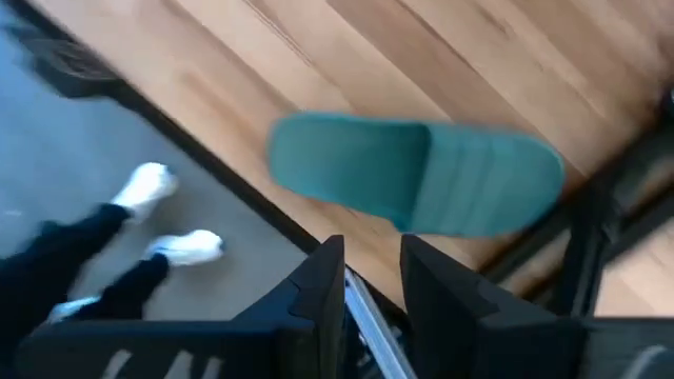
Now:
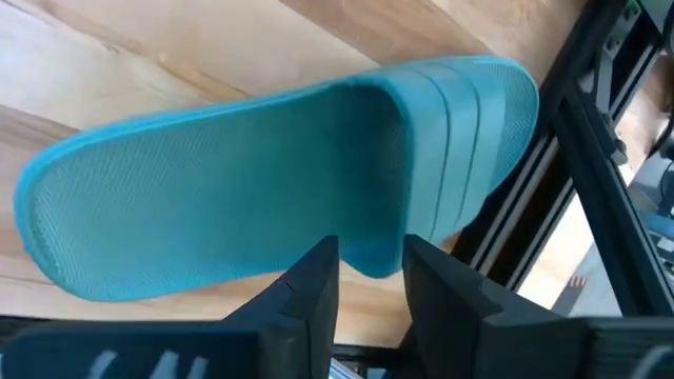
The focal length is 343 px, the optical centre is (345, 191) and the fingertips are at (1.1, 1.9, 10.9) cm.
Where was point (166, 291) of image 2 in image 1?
[305, 193]
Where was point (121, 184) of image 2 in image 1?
[309, 139]
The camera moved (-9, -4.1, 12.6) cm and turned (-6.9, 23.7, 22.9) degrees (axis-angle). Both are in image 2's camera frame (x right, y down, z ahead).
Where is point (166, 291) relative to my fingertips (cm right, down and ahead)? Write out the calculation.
Match in image 1: (305, 193)
Lens distortion: small
Without the rotation = (305, 193) rotated by (6.9, -23.7, -22.9) degrees = (144, 198)
Parallax in y = 198 - 291 = -93 px
Pixels from centre = 198 - 191 = 7 px
Depth = (focal length * move down - pixels from centre * move ahead) / parallax = (343 * (-4.1) - 7 * 12.6) / (-93) = (-1406.3 - 88.2) / (-93) = -1494.5 / (-93) = 16.1 cm
Right of the camera = (x - centre x) * depth / focal length = (166 - 345) * 16.1 / 343 = -8.4 cm
Down from the camera = (y - centre y) * depth / focal length = (291 - 191) * 16.1 / 343 = 4.7 cm
Offset = (right, down, depth) - fingertips = (-8.4, 4.7, 16.1) - (1.1, 1.9, 10.9) = (-9.5, 2.8, 5.2) cm
Is that point where the fingertips would close? no
